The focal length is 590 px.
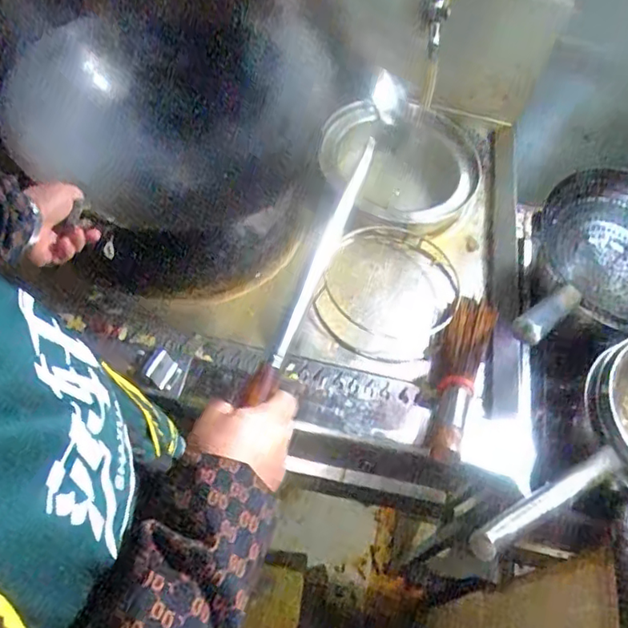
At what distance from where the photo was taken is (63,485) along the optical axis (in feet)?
1.084

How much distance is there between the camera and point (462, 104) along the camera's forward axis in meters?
1.269

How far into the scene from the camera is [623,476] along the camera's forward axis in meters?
0.787

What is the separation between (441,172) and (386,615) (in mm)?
1036

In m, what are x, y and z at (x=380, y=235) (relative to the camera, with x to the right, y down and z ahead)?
(0.120, -0.143, 1.073)

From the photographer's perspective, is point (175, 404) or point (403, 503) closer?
point (175, 404)

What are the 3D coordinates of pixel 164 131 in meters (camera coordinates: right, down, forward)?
(-0.254, -0.309, 1.002)

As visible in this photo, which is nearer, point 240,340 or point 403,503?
point 240,340

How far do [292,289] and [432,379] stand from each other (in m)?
0.257

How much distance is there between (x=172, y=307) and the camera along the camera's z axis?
0.973m

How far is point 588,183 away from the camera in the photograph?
3.280 feet

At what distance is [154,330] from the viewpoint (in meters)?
0.931

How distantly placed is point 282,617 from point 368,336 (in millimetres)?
778

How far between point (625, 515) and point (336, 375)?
1.401 ft

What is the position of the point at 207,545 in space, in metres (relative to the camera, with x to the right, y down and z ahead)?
(-0.069, 0.150, 0.384)

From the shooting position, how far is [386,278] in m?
1.034

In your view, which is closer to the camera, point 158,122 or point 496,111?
point 158,122

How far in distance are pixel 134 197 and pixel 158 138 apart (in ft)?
0.359

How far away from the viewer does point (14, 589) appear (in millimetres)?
291

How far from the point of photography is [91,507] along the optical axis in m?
0.352

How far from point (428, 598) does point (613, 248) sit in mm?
912

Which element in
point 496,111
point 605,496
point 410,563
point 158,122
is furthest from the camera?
point 410,563

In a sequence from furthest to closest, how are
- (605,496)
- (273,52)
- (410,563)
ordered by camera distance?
(410,563), (273,52), (605,496)
